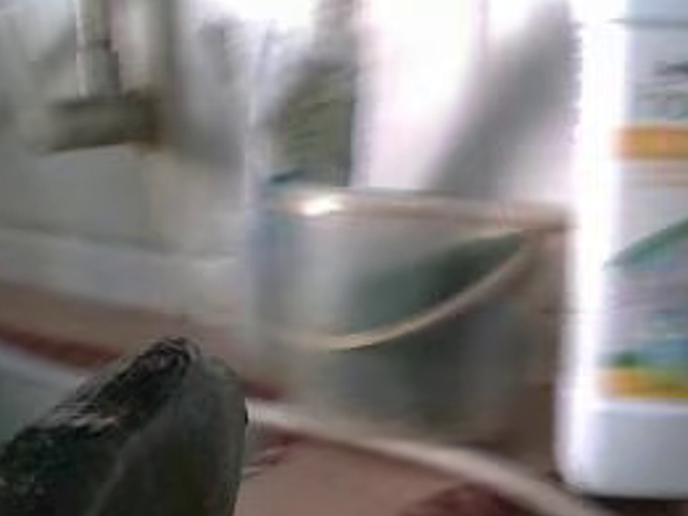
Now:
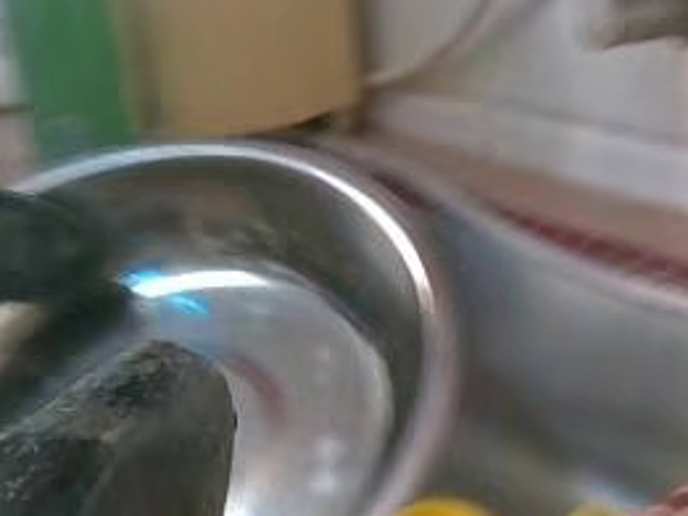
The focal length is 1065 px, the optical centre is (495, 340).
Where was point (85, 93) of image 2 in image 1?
out of view
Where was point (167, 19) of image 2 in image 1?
out of view
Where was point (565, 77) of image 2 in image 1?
[40, 188]
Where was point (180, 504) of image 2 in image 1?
on the gripper
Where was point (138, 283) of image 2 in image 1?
out of view
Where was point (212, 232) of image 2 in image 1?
out of view
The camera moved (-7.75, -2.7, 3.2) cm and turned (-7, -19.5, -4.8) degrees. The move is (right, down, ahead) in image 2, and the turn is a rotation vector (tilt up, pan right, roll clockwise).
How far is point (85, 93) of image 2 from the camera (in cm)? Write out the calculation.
Match in image 1: out of view, so can't triangulate
Depth ≈ 59.3 cm
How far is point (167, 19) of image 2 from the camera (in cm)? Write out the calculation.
Match in image 1: out of view, so can't triangulate
Depth ≈ 64.5 cm
